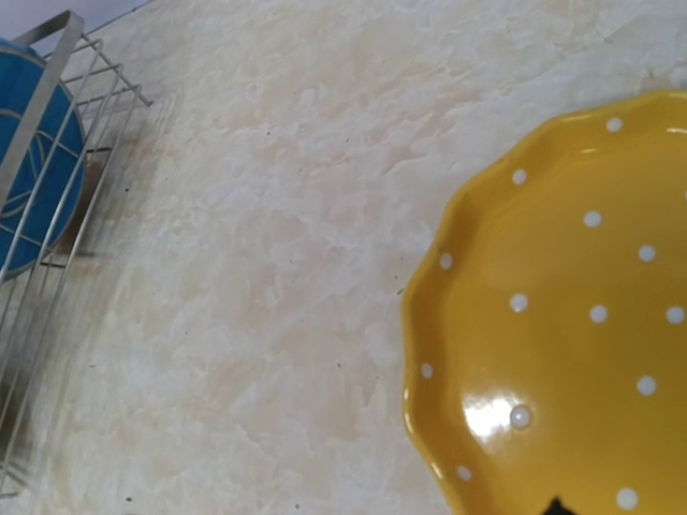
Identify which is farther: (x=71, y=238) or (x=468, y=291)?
(x=71, y=238)

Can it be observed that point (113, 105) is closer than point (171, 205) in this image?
No

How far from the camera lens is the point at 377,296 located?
0.283 metres

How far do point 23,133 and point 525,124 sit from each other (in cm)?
33.4

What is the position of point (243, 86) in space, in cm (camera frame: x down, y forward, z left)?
(-13.4, 41.3, 7.4)

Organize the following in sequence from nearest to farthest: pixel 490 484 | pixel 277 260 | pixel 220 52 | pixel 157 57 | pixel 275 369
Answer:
pixel 490 484 → pixel 275 369 → pixel 277 260 → pixel 220 52 → pixel 157 57

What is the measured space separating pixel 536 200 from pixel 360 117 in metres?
0.146

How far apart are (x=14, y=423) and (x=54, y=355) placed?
74 millimetres

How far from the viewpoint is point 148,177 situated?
436 millimetres

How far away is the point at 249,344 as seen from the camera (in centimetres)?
31.5

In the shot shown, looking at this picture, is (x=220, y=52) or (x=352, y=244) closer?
(x=352, y=244)

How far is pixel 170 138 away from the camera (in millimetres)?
440

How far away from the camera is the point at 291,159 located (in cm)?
35.4

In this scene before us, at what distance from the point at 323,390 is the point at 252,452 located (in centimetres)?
5.5

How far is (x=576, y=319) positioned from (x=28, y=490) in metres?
0.416

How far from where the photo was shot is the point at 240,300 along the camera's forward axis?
1.086 feet

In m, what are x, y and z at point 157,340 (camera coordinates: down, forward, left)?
(0.056, 0.359, 0.123)

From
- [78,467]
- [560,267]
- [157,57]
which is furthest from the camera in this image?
[157,57]

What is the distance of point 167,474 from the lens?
31.2 cm

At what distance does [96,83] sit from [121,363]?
0.354m

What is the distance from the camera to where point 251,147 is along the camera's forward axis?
1.244 ft

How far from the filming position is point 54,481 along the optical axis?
1.208 feet

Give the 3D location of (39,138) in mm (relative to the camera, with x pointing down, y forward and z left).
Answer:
(-93, 391, 234)
